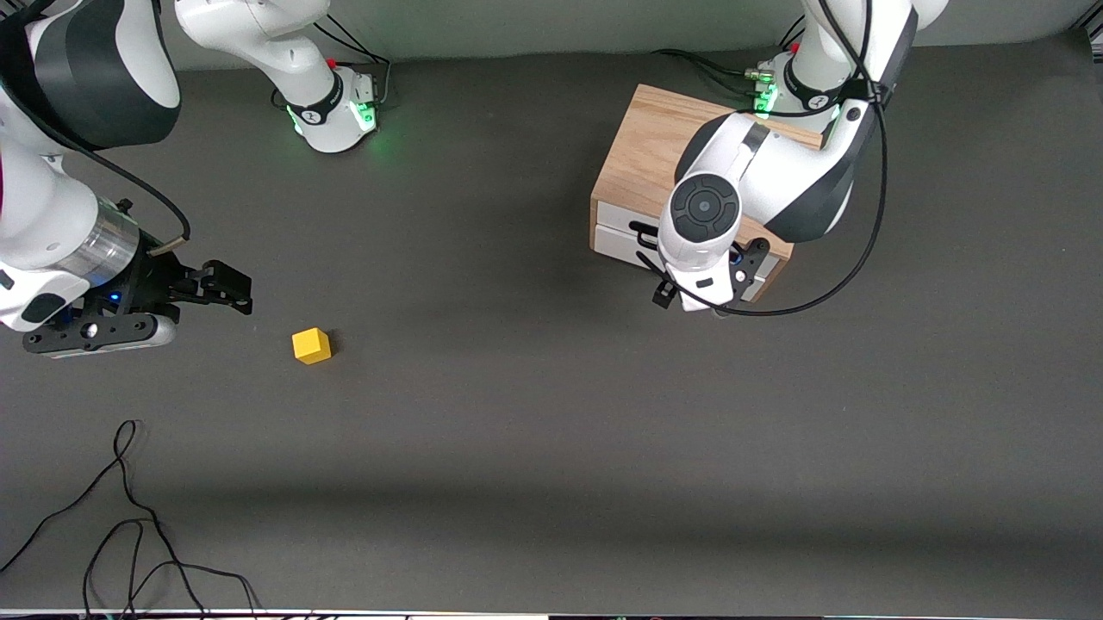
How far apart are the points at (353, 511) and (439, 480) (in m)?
0.158
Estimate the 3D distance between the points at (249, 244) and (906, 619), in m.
1.402
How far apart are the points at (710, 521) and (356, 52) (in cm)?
128.6
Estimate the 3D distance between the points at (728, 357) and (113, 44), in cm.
97.0
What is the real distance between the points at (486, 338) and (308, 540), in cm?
47.1
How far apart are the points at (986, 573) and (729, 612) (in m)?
0.423
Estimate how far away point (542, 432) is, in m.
1.033
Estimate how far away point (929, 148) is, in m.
1.205
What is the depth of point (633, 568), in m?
0.948
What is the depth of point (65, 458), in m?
1.051
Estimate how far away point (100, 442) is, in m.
1.060
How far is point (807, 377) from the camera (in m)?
1.043
